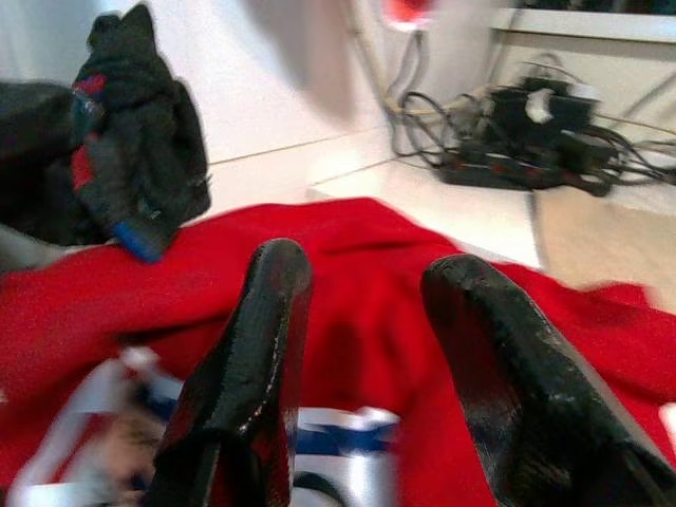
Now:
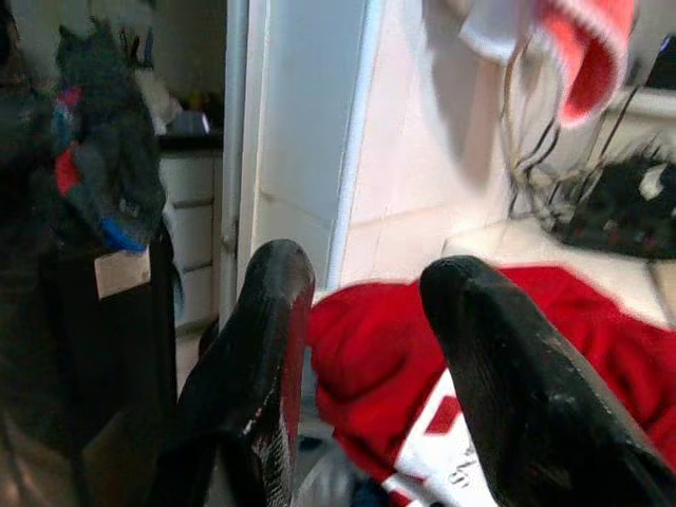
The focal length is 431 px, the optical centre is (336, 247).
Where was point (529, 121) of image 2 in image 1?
[394, 43]
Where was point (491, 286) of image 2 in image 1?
on the gripper
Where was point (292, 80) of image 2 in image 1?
out of view
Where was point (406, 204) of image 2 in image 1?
[241, 145]
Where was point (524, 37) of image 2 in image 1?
out of view
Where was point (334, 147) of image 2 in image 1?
hidden
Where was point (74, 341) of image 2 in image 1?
out of view
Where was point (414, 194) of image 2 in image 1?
[251, 133]
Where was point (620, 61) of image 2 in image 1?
out of view
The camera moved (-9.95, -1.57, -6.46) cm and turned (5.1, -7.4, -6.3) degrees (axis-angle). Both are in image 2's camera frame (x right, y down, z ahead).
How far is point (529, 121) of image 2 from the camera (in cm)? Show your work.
In image 1: (394, 43)
Lens distortion: small
Corrected for the turn = (394, 43) rotated by (-5.1, 7.4, 6.3) degrees = (469, 94)
Shift in x = 469 - 529 = -60 px
Pixels from centre = 469 - 336 = 133 px
Depth = (focal length * move right - pixels from centre * move ahead) / shift = (431 * (-9.95) - 133 * (-6.46)) / (-60) = (-4288.45 - (-859.18)) / (-60) = -3429.27 / (-60) = 57.2 cm
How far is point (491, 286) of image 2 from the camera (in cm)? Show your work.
In image 1: it moves with the camera, so can't triangulate
Estimated depth ~ 7.9 cm
